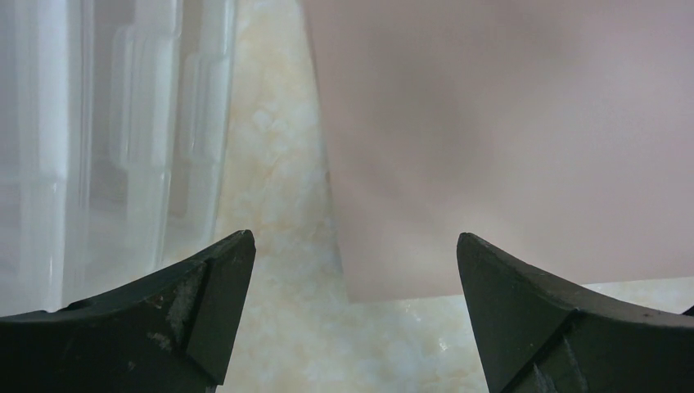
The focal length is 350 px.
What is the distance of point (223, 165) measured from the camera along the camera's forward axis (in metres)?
0.299

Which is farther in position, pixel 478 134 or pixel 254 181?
pixel 254 181

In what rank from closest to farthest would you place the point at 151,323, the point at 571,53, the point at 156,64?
1. the point at 151,323
2. the point at 156,64
3. the point at 571,53

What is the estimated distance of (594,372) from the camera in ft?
0.211

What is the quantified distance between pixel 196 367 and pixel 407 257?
20.4 centimetres

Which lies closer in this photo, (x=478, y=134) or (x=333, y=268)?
(x=478, y=134)

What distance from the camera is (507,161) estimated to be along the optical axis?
255 mm

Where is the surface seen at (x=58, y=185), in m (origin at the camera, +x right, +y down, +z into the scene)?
(-0.141, -0.005, 0.167)

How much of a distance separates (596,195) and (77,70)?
0.317 metres

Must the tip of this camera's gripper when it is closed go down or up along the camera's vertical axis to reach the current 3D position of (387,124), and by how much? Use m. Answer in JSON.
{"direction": "up", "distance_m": 0.073}

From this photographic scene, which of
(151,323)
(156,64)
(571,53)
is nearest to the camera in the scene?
(151,323)

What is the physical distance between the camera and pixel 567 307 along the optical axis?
0.243 feet

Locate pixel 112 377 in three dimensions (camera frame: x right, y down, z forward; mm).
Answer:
(-45, 34, 65)

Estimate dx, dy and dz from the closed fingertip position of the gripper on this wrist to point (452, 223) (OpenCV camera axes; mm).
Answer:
(76, 2, 121)

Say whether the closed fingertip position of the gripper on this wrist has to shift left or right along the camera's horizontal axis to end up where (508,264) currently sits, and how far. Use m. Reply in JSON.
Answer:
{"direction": "right", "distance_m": 0.046}

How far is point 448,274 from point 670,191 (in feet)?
0.523

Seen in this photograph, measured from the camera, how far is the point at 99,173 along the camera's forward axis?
18.9 cm

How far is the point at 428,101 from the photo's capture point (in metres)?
0.259

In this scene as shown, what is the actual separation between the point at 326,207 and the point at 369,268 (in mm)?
60

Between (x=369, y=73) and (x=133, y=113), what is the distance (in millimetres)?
158

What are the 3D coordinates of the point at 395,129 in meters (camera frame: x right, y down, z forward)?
(0.032, -0.050, 0.267)

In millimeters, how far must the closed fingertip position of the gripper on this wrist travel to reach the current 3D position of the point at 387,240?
137

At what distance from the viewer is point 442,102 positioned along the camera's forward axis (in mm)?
257

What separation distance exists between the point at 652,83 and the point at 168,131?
319 millimetres

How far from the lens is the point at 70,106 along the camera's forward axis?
0.164 metres

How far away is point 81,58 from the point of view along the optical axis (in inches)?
6.51

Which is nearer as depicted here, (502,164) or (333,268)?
(502,164)
